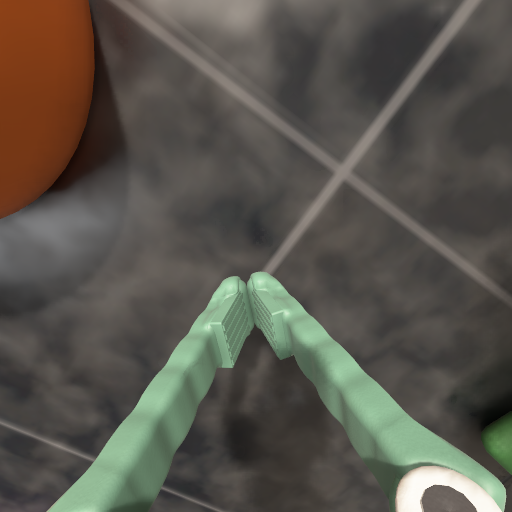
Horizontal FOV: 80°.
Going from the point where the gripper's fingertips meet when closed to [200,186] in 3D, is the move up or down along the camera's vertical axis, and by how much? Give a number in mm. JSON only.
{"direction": "up", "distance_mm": 74}

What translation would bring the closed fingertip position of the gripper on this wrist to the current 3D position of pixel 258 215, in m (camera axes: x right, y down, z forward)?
(0.005, -0.054, 0.051)

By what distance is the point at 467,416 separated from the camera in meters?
0.302

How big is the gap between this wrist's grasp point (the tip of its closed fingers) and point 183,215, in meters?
0.089

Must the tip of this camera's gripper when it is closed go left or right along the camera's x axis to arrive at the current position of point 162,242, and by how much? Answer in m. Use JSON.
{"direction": "left", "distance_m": 0.068}

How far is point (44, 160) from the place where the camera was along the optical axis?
0.595ft

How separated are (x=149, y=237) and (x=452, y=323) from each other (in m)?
0.262

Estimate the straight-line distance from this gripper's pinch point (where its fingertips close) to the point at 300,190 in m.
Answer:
0.092

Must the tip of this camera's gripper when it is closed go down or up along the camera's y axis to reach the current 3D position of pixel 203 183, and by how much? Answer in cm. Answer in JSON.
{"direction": "up", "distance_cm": 7.6}

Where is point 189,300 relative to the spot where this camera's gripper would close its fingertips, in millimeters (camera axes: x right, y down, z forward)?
(-51, 12, 74)

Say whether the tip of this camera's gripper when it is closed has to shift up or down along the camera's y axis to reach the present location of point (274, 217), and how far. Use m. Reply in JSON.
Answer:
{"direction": "up", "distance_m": 0.053}

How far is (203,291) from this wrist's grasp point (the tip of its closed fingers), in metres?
0.082

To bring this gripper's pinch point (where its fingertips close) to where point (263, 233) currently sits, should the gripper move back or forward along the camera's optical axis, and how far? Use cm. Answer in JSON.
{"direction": "forward", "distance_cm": 5.6}

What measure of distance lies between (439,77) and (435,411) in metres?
0.291

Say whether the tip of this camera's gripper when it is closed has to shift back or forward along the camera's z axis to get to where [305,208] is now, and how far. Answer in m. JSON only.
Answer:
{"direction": "forward", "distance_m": 0.050}

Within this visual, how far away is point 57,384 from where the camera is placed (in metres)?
0.275

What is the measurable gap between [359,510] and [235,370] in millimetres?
242

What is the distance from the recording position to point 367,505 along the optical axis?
345mm

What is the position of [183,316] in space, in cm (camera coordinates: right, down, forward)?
(-6.0, 5.0, 25.4)

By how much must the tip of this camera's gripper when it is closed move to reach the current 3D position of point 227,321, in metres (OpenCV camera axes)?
(-0.010, 0.005, -0.037)
